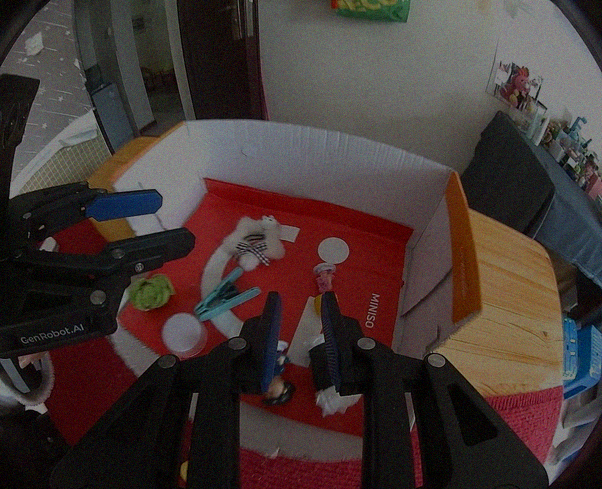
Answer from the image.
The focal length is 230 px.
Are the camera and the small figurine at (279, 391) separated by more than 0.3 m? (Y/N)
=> N
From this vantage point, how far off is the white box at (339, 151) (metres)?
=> 0.196 m
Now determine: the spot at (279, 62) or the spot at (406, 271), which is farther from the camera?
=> The spot at (279, 62)
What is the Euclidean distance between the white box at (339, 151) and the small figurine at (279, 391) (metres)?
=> 0.202 m
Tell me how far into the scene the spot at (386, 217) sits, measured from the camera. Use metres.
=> 0.226 m
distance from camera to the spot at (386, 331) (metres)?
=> 0.185 m
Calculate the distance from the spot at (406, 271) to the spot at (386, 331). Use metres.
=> 0.069 m
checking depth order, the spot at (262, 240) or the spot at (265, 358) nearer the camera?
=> The spot at (265, 358)
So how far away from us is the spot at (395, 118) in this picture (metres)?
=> 1.031 m
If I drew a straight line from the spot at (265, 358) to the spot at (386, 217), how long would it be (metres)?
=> 0.195 m
